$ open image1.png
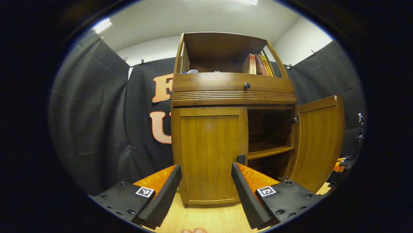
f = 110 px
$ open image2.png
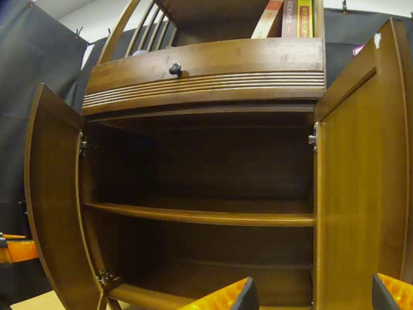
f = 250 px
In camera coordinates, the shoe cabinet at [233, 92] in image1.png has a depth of 15.6 inches.
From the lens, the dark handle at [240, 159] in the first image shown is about 13.9 inches away.
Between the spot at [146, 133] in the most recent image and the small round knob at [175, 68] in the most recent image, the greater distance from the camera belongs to the spot at [146, 133] in the most recent image.
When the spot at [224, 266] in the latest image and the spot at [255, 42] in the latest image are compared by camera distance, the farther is the spot at [224, 266] in the latest image.
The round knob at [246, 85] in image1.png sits 15.0 inches from the camera.
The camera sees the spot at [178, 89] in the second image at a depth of 19.5 inches.
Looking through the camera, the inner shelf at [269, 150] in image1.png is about 16.9 inches away.
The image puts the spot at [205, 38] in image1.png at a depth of 22.9 inches.
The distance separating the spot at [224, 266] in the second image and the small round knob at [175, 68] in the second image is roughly 28.0 inches.
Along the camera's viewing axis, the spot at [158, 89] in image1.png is 38.2 inches out.
